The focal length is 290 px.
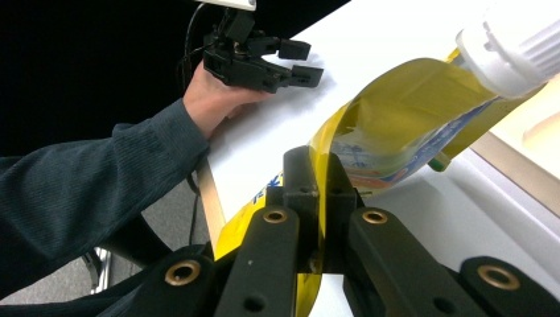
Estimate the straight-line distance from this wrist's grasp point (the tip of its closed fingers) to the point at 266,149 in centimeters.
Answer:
23.2

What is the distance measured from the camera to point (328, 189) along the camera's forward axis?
0.083 m

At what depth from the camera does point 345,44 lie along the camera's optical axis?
1.309 feet

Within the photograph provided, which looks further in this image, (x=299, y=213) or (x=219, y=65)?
(x=219, y=65)

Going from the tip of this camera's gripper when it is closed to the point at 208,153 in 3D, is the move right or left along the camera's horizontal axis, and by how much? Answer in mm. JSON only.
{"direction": "left", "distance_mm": 104}

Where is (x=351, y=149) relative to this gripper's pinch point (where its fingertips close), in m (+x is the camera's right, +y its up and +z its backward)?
(0.032, 0.011, -0.048)

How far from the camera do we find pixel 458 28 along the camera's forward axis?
32.9 centimetres

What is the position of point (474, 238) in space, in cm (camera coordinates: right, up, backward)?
(14.0, -5.8, -20.4)

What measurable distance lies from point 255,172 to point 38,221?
0.266 meters

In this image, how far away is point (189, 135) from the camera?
340 mm

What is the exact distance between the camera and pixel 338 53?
39.3 cm

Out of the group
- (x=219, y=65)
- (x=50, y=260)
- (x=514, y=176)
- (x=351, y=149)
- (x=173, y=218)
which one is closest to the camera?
(x=351, y=149)

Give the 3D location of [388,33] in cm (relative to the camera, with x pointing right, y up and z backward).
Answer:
(14.3, 16.3, -37.4)

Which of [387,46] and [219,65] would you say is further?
[387,46]

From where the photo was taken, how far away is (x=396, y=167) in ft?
0.575

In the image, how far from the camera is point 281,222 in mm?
69

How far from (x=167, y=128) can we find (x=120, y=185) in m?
0.086

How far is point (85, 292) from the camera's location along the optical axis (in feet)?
4.048

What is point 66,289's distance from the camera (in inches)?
50.67

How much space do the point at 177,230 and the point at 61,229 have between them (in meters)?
0.926

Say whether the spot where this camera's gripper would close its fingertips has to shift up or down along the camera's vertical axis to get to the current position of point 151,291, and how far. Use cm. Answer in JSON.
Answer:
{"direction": "down", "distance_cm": 1.8}

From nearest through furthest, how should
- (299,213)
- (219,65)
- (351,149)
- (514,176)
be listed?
(299,213) < (351,149) < (514,176) < (219,65)

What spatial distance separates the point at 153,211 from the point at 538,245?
4.605 feet

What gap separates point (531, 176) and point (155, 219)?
54.23 inches

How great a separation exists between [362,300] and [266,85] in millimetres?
279

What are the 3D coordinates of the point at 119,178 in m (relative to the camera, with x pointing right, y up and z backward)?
(-0.187, -0.024, -0.335)

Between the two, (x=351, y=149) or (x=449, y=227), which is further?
(x=449, y=227)
